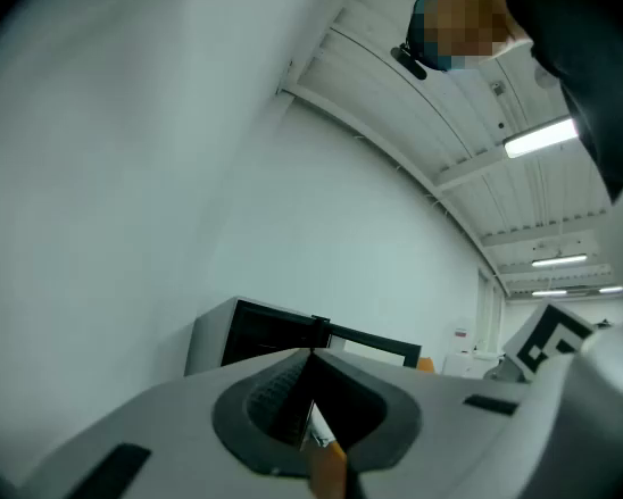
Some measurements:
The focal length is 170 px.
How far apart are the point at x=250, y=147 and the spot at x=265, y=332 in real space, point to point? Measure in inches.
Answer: 46.7 inches
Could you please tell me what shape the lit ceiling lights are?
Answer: Long, thin rectangles
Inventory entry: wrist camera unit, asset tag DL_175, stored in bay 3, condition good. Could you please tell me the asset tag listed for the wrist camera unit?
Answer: The asset tag listed for the wrist camera unit is DL_175.
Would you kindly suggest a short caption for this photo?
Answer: Gripper's view beside a white wall
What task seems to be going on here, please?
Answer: Possibly using a gripper near an open appliance
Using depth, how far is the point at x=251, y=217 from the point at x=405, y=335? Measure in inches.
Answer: 69.4 inches
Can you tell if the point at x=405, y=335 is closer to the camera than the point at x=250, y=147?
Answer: no
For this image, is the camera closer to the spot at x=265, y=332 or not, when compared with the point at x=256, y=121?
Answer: yes
